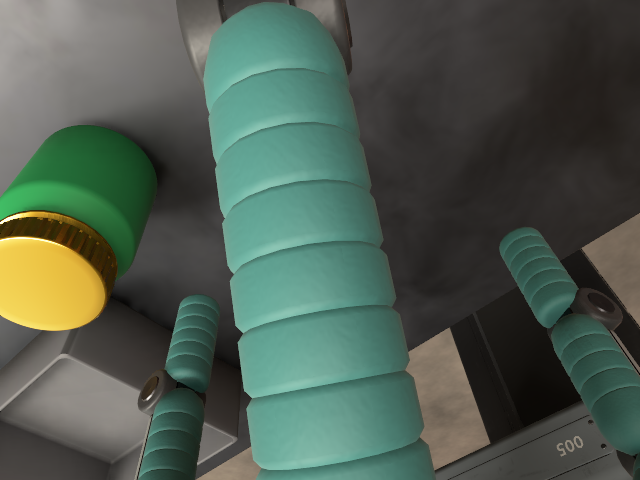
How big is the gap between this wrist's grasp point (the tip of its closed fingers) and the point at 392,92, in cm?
12.7

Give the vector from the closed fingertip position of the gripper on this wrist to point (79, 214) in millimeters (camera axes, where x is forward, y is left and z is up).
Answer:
(53, 113, -3)

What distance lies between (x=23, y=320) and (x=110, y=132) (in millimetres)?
106

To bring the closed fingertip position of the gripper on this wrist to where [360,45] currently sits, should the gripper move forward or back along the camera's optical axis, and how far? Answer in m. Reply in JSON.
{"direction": "forward", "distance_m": 0.087}

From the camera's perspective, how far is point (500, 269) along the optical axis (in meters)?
0.365

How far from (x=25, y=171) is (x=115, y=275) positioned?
0.066 metres

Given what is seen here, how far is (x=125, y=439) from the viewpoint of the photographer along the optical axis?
456 millimetres

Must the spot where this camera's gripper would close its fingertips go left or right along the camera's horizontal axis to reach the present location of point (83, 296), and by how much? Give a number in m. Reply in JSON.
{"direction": "left", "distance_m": 0.110}

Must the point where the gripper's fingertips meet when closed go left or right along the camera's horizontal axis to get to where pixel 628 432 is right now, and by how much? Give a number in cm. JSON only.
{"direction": "right", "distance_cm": 7.0}

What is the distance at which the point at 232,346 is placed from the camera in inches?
15.61

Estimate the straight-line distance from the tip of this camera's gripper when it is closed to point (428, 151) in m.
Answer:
0.145

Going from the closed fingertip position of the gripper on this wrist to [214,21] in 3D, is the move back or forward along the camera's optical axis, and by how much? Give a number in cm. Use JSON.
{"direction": "back", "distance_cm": 12.0}

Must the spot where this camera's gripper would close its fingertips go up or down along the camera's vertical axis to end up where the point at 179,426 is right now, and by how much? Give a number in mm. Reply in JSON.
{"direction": "down", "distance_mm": 70}

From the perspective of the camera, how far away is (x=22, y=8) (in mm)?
242

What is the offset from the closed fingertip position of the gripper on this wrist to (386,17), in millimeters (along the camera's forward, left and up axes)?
(80, -27, 96)

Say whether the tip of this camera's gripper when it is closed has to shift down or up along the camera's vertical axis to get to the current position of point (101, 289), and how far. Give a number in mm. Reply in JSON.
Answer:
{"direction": "down", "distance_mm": 36}

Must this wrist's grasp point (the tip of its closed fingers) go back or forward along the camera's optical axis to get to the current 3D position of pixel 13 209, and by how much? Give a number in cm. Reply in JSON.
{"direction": "forward", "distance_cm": 5.1}

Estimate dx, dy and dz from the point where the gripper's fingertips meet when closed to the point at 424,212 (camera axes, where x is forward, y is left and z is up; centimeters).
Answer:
(15.4, -6.1, 0.3)

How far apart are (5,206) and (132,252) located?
0.058 metres

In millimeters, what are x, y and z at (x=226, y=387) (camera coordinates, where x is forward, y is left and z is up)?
(389, 71, -112)
